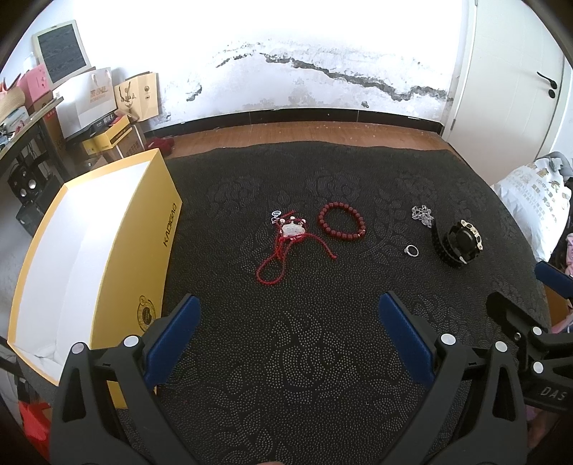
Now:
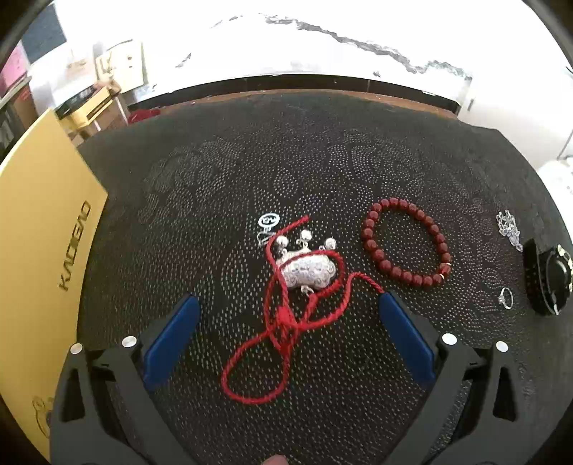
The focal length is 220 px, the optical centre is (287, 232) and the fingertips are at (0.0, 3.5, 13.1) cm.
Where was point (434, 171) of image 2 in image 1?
[368, 188]
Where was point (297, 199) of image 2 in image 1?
[289, 204]
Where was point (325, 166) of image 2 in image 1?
[303, 189]
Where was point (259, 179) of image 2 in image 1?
[271, 196]
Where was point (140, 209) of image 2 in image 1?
[207, 210]
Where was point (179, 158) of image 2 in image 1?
[226, 184]
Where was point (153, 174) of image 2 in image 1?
[211, 192]
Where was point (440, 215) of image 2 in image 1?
[365, 210]
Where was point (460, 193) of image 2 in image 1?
[382, 198]
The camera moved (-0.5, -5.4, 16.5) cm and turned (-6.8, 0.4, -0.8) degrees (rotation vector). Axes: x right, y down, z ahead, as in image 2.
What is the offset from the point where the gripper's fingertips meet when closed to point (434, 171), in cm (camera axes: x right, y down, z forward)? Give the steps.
Match in image 1: (368, 188)
Lens distortion: too large to triangulate
Depth ~ 16.5 cm
Right of the camera ~ 13.8 cm
Down from the camera ~ -5.7 cm
Offset = (right, down, depth) - fingertips = (13.8, -5.7, 16.5) - (0.0, 3.5, 13.1) = (13.8, -9.2, 3.4) cm
Would the fingertips close on that exact spot? no
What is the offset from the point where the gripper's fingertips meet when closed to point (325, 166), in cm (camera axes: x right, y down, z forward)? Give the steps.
Match in image 1: (303, 189)
Lens distortion: small
Without the rotation = (303, 189) rotated by (6.8, -0.4, 0.8) degrees = (303, 161)
Parallax in x = 303 - 325 = -22 px
Pixels from centre = 303 - 287 = 16 px
Depth = (focal length * move right - pixels from centre * move ahead) / parallax = (220 * (-0.5) - 16 * 16.5) / (-22) = (-110 - 264) / (-22) = -374 / (-22) = 17.0 cm
Right of the camera ~ 3.1 cm
Down from the camera ~ -5.3 cm
Offset = (right, down, depth) - fingertips = (3.1, -5.3, 17.0) - (0.0, 3.5, 13.1) = (3.1, -8.8, 3.9) cm
Would the fingertips close on that exact spot? no
